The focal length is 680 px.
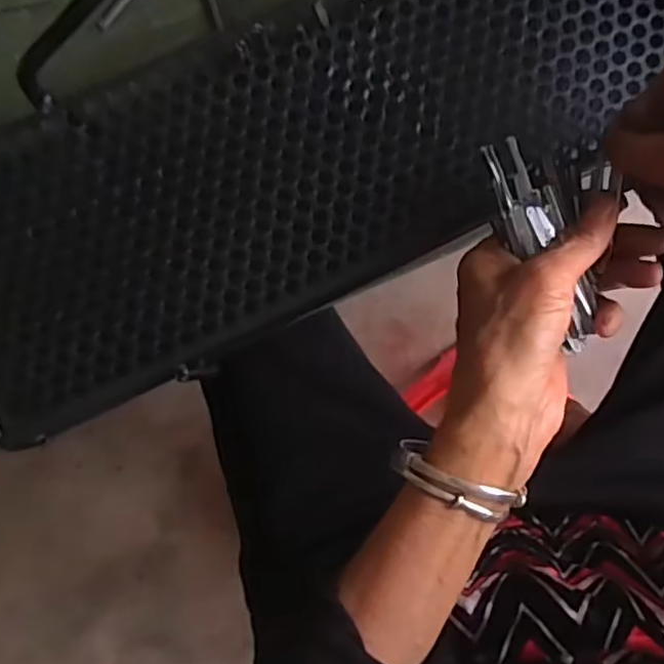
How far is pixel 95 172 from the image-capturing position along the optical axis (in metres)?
0.384

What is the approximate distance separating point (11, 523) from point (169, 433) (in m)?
0.246

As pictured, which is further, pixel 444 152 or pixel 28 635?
pixel 28 635

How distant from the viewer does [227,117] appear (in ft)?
1.240

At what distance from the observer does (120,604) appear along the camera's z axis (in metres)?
1.078

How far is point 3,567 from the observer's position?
3.522 feet

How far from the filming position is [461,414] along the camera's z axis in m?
0.286

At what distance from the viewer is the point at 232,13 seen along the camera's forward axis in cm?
44.1

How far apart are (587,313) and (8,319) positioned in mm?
295

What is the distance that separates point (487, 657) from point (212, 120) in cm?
32.0

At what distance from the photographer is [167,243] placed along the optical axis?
379 mm

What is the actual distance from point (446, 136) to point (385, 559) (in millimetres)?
218

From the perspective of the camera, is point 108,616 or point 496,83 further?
point 108,616

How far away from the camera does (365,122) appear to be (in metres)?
0.368

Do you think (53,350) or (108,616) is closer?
(53,350)

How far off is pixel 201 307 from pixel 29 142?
11.7cm

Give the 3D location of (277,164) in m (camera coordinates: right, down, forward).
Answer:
(-0.023, -0.086, 0.374)

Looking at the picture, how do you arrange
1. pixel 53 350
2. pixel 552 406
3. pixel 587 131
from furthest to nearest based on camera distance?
pixel 53 350 > pixel 587 131 > pixel 552 406

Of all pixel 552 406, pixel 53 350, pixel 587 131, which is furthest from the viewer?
pixel 53 350

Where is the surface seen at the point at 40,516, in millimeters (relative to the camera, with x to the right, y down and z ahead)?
(-392, 268, 1069)

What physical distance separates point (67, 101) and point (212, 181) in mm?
80

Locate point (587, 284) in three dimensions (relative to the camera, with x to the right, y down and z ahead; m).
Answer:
(0.128, -0.023, 0.319)

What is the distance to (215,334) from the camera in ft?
1.232
